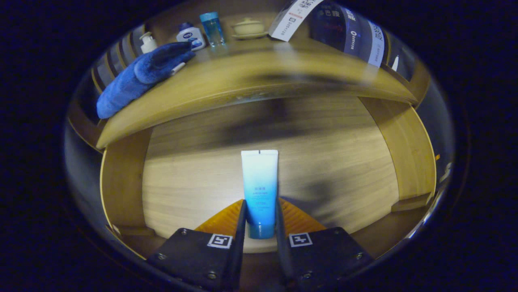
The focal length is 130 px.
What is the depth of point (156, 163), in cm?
19.3
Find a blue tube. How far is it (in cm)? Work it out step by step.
Position in the image: (259, 190)
Edge pixels: (244, 194), (278, 194)
Span in the image = 278 - 244 = 34 px
Real span: about 3.7 cm
Distance from the camera = focal length * real span / span in the image = 130 * 3.7 / 34 = 14.1 cm
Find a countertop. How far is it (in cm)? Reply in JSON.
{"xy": [243, 81], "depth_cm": 9.3}
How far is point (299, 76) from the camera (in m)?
0.092
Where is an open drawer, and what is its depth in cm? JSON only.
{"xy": [186, 178], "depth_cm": 17.9}
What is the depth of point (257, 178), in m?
0.139
